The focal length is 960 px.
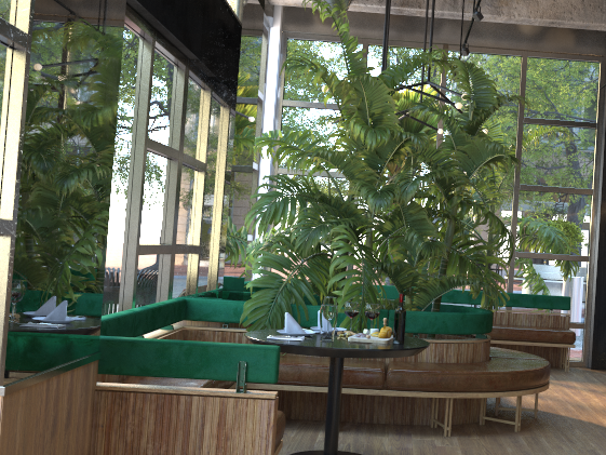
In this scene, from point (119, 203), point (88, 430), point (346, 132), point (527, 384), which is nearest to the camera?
point (88, 430)

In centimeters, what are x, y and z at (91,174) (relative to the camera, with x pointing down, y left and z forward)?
(-22, 86, 415)

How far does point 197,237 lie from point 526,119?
17.7ft

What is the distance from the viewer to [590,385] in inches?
380

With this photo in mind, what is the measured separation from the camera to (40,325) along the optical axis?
146 inches

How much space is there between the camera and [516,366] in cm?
708

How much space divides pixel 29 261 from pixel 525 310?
863 centimetres

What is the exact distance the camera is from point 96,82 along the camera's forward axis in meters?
4.13

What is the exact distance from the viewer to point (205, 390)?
14.4 ft

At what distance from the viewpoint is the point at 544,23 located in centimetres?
1066

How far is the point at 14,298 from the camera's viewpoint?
345cm

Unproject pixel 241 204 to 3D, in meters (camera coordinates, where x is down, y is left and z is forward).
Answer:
(-0.19, 0.49, 7.97)

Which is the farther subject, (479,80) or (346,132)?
(479,80)

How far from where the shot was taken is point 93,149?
4.16 metres

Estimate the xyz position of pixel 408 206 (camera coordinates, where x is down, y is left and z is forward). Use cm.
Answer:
(-16, -83, 757)

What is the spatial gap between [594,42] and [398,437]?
21.4 ft

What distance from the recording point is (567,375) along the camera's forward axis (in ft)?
34.0

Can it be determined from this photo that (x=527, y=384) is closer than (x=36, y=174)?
No

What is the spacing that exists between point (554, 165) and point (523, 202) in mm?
591

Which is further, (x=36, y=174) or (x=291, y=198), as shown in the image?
(x=291, y=198)

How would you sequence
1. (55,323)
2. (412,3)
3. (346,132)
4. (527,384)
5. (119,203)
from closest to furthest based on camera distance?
(55,323) → (119,203) → (527,384) → (346,132) → (412,3)

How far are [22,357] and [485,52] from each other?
882 cm

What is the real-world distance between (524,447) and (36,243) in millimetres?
4007
